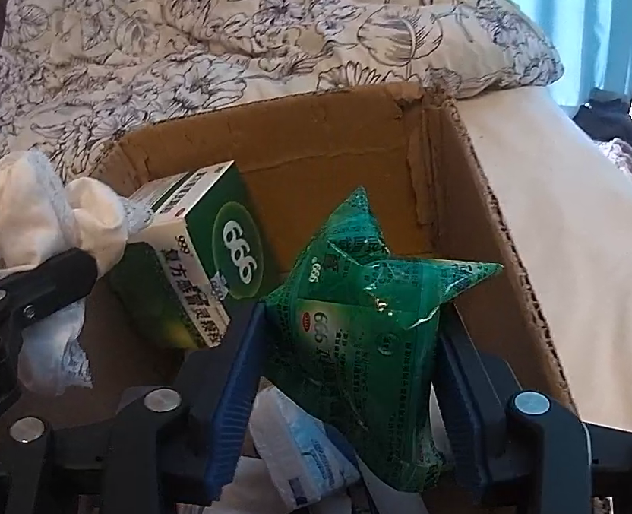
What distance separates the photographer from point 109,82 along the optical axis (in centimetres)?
60.4

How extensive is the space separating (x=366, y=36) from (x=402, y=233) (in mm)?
241

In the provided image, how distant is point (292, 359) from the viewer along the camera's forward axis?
11.9 cm

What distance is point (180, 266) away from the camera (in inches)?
9.93

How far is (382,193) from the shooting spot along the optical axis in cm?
32.3

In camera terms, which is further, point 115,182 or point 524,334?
point 115,182

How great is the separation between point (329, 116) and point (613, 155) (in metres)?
1.36

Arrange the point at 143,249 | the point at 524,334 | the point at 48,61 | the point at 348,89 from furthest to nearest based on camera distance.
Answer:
the point at 48,61, the point at 348,89, the point at 143,249, the point at 524,334

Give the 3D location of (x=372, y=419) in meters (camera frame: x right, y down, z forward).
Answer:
(0.013, 0.039, 0.108)

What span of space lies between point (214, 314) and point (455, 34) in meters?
0.38

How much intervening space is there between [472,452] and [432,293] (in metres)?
0.04

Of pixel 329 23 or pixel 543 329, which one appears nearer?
pixel 543 329

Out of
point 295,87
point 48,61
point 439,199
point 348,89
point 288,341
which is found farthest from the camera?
point 48,61

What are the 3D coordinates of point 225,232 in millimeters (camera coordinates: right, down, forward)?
(-53, -14, 273)

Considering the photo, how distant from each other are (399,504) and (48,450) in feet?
0.60

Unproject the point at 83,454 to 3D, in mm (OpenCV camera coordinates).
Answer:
(-41, 36, 71)

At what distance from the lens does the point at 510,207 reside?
392mm

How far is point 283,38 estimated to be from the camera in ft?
1.75

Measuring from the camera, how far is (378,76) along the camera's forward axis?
443 mm

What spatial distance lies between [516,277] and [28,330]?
0.17 metres

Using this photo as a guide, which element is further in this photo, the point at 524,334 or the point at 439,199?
the point at 439,199

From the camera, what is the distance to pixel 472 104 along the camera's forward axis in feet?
1.68

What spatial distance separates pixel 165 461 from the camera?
70 mm
